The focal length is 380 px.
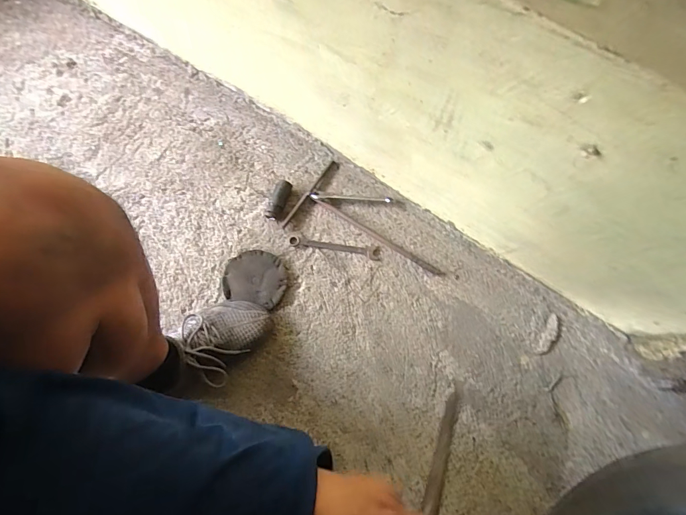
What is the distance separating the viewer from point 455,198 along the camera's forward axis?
648 millimetres

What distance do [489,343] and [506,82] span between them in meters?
0.461

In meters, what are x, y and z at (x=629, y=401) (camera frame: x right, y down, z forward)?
(0.502, 0.250, 0.681)

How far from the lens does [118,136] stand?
78.5 centimetres

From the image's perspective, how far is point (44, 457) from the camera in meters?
0.249

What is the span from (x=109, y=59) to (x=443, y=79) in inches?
30.86

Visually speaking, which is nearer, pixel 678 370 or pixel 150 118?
pixel 678 370

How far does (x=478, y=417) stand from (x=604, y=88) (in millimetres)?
537

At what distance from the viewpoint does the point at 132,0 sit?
713mm

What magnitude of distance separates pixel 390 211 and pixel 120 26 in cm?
75.8

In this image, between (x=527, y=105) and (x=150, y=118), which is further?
(x=150, y=118)

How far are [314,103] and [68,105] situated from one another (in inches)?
21.68

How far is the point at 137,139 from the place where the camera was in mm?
784

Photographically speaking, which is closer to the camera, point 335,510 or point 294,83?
point 335,510

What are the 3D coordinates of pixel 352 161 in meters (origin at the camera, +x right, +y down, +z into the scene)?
(0.019, -0.197, 0.767)

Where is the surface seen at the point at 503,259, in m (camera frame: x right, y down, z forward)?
(0.307, 0.002, 0.733)

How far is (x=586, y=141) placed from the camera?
15.82 inches

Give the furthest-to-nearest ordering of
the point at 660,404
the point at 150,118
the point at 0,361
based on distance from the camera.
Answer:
the point at 150,118
the point at 660,404
the point at 0,361

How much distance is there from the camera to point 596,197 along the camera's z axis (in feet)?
1.517

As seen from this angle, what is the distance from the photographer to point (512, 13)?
1.098 feet

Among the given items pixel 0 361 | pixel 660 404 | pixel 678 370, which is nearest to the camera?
pixel 0 361

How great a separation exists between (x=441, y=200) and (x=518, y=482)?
49.0cm

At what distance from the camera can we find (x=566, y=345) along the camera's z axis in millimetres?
708
